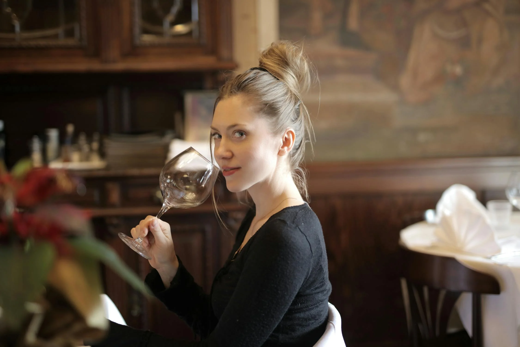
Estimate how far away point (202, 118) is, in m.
2.367
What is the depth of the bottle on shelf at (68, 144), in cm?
236.1
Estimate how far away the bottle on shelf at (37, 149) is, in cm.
234.2
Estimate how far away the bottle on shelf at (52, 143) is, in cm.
238.9
